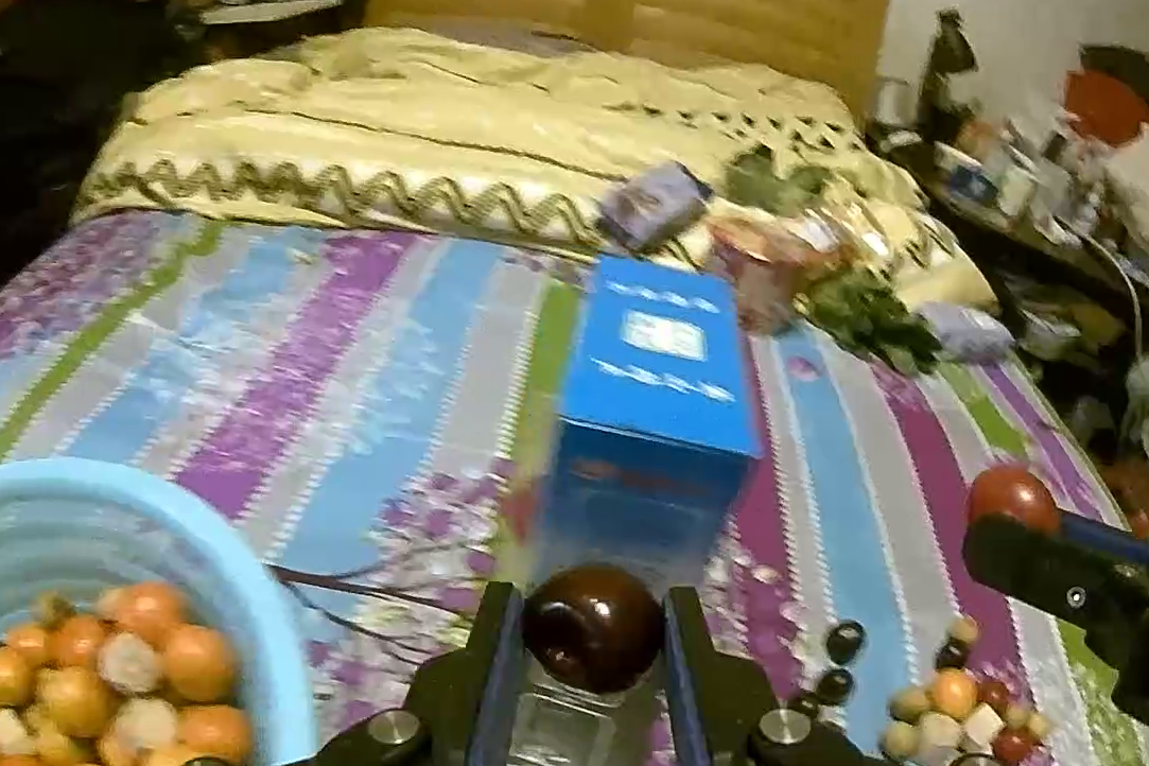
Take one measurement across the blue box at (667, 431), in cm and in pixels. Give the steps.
Physical size ≈ 8.3 cm
Edge pixels: (557, 414), (760, 447)
Size in pixels = √((760 - 557)² + (447 - 414)²) = 206 px
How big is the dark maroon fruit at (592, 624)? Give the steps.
Physical size ≈ 2.5 cm
Edge pixels: (547, 579), (643, 675)
Size in pixels = √((643 - 547)² + (675 - 579)²) = 136 px
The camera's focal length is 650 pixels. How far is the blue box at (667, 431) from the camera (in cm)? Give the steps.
Depth = focal length · physical size / size in pixels = 650 · 8.3 / 206 = 26.2 cm
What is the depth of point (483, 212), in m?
0.765
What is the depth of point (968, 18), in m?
1.366
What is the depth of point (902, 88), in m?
1.523
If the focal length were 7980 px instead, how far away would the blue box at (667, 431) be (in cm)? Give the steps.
Depth = focal length · physical size / size in pixels = 7980 · 8.3 / 206 = 321.5 cm
